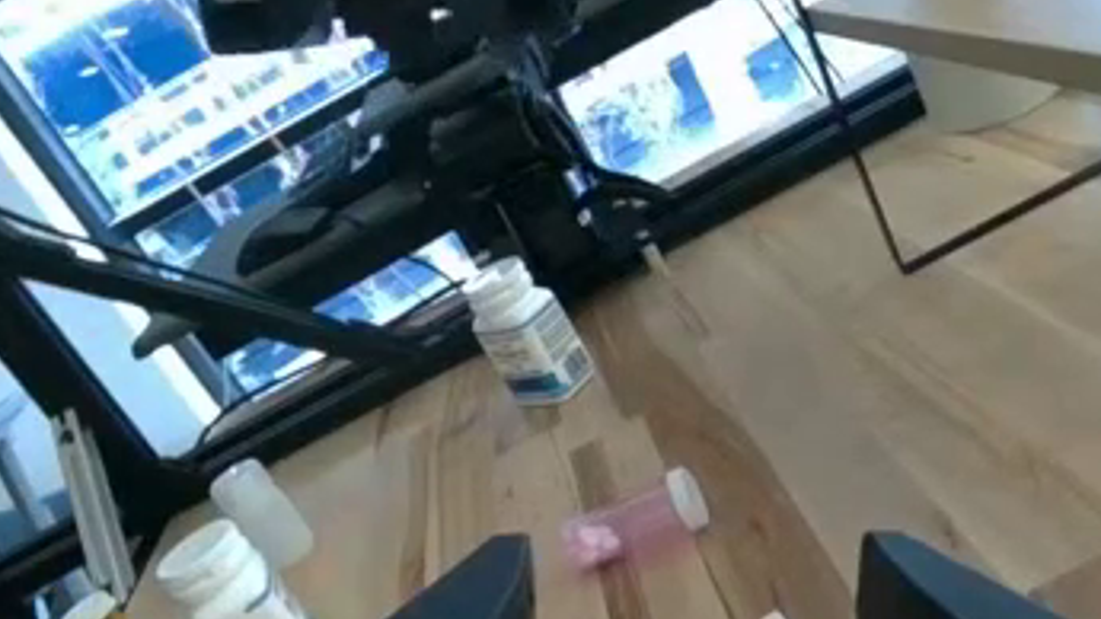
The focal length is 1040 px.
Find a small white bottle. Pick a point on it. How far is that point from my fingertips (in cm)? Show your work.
Where the fingertips would meet: at (717, 576), depth ≈ 10.9 cm
Small white bottle: at (524, 333), depth ≈ 59.0 cm
Forward = object depth - fingertip depth = 59.0 - 10.9 = 48.1 cm
Right of the fingertips ≈ -6.2 cm
Down from the fingertips ≈ -5.6 cm
Straight-line distance = sqrt(forward^2 + right^2 + down^2) = sqrt(48.1^2 + (-6.2)^2 + (-5.6)^2) = 48.8 cm
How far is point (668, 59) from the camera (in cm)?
112.8
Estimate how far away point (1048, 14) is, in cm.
30.8
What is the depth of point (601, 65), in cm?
106.9
